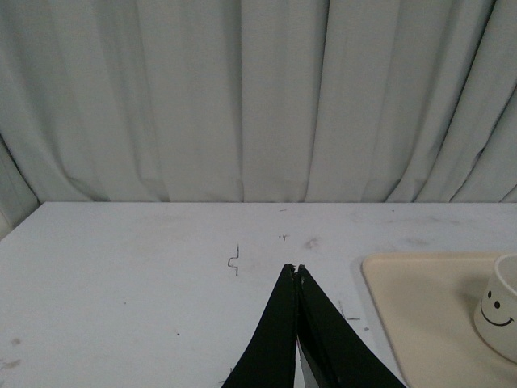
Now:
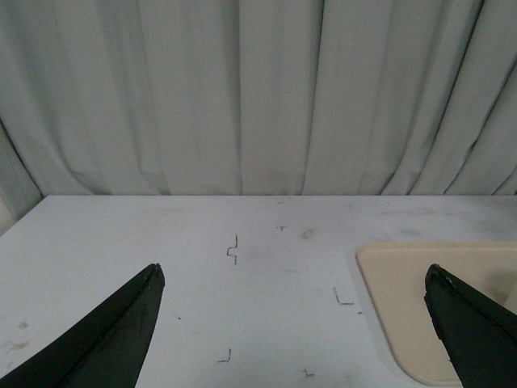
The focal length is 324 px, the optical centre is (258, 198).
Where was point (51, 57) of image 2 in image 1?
[47, 62]
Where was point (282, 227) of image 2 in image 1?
[284, 236]
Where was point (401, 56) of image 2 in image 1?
[407, 61]
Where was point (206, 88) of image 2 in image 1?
[206, 93]
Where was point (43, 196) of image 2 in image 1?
[40, 202]
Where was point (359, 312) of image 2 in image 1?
[366, 328]
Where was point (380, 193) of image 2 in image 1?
[385, 200]
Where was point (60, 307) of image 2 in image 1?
[54, 322]
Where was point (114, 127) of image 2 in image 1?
[112, 133]
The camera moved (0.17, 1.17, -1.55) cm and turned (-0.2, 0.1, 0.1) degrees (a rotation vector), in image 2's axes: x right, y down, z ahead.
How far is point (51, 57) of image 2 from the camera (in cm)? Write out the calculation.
Same point in image 1: (47, 62)
Lens distortion: small
With the camera's turn undone = (47, 62) rotated by (0.2, -0.1, -0.1) degrees = (46, 61)
Disparity in x = 46 - 51 = -5 px, too small to triangulate
Depth by eye ≈ 48.1 cm
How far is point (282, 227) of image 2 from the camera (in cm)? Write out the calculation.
Same point in image 1: (284, 236)
Lens distortion: small
With the camera's turn undone = (284, 236) rotated by (0.2, -0.1, -0.1) degrees = (283, 235)
Disparity in y = 235 - 227 = 8 px, too small to triangulate
Depth by eye ≈ 54.9 cm
